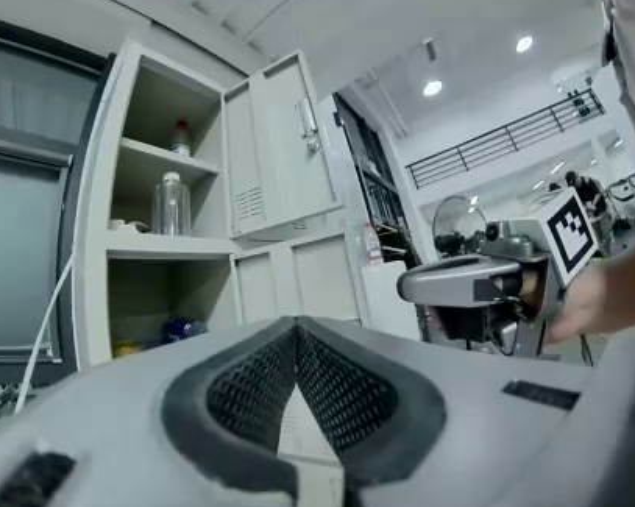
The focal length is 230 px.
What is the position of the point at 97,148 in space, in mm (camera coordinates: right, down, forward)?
(-379, -164, 276)

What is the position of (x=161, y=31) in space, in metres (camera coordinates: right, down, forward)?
(-0.848, -1.188, 0.756)

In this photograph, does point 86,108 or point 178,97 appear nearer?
point 178,97

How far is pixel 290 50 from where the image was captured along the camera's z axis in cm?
132.4

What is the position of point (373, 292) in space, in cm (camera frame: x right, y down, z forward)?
(23.6, 16.7, 100.3)

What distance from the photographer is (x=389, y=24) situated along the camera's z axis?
3.678 ft

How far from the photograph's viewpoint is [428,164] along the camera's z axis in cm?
565.2

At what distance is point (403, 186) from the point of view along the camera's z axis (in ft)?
17.75

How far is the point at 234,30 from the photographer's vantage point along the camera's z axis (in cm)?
104.8

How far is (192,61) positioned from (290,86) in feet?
3.49

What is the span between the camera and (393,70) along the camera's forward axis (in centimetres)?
383.9

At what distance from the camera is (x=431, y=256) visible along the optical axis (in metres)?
5.72

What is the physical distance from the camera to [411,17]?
104.5 cm

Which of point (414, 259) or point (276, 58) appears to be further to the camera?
point (414, 259)

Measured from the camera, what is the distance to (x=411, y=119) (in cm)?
551.5

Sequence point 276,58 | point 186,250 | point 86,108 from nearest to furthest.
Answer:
1. point 186,250
2. point 86,108
3. point 276,58

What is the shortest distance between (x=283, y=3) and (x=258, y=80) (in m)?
1.18

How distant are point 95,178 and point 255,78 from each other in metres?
0.46

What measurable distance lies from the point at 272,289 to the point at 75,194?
933 mm

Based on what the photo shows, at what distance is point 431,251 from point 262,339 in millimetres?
6333

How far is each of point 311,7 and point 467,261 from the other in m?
1.74

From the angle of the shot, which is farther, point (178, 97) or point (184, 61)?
point (184, 61)

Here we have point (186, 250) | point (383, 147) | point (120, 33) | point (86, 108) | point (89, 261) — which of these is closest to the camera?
point (89, 261)
